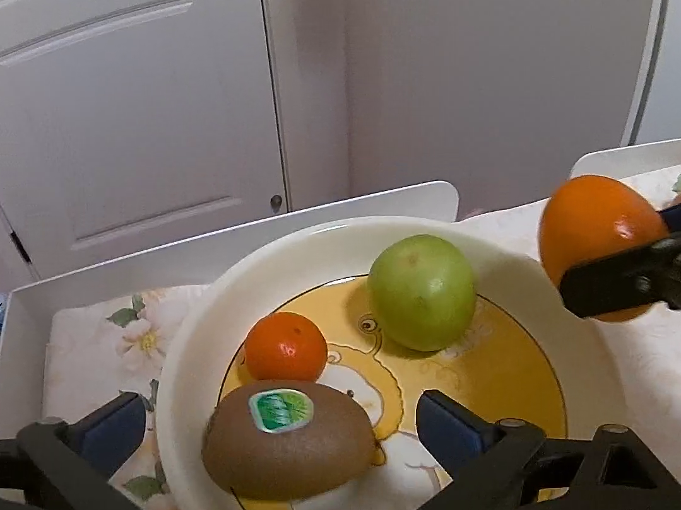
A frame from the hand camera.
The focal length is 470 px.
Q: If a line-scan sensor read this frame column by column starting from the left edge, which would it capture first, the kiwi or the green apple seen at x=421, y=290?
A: the kiwi
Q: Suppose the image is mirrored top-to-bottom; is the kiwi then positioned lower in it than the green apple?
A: no
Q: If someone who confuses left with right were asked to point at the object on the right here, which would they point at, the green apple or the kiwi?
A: the kiwi
